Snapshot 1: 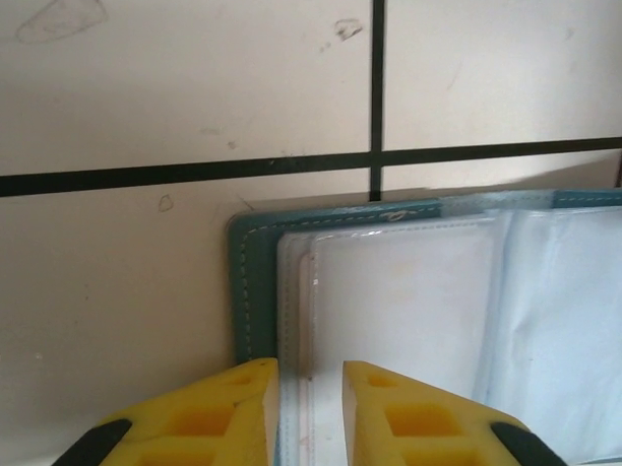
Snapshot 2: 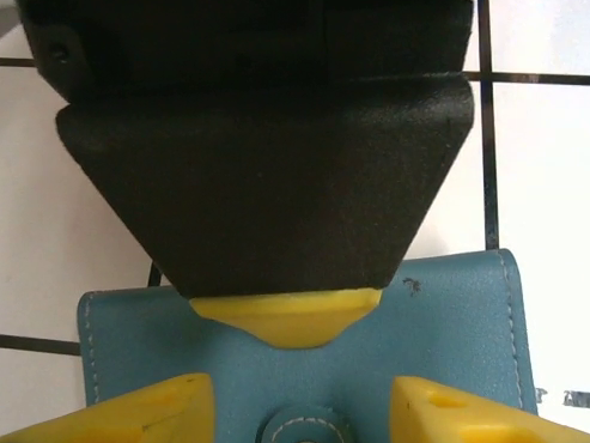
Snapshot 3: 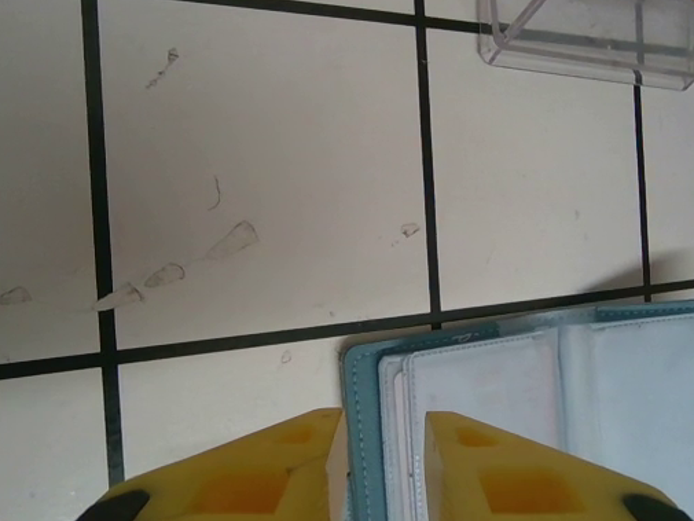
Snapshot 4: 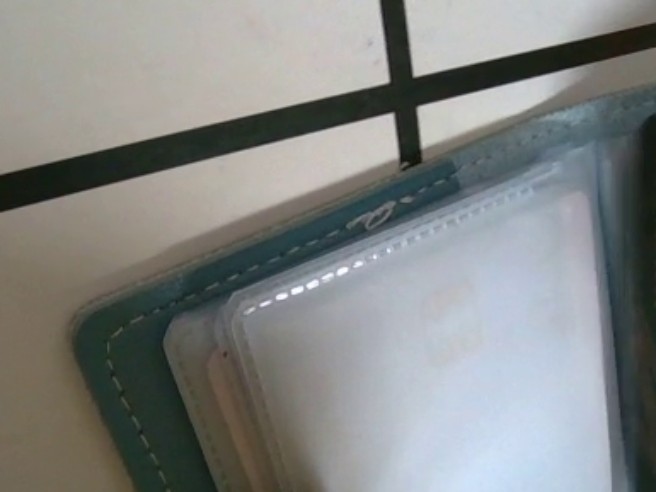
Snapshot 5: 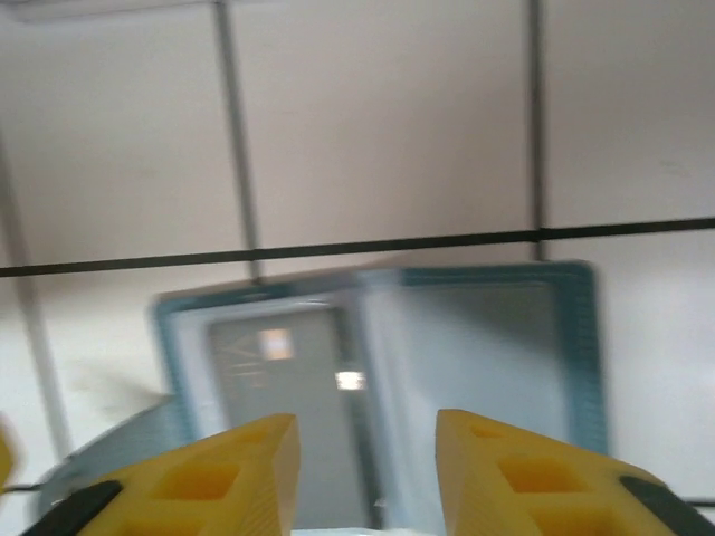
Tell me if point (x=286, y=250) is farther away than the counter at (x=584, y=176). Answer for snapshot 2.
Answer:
No
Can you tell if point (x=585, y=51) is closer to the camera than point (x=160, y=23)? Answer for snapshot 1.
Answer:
No
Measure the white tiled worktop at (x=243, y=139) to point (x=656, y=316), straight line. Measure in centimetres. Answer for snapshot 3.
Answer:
roughly 15.8 cm
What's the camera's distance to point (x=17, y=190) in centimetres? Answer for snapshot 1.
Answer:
7.4 cm, roughly.
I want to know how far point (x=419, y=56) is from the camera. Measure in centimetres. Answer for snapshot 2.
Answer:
The camera is 6.6 cm from point (x=419, y=56).
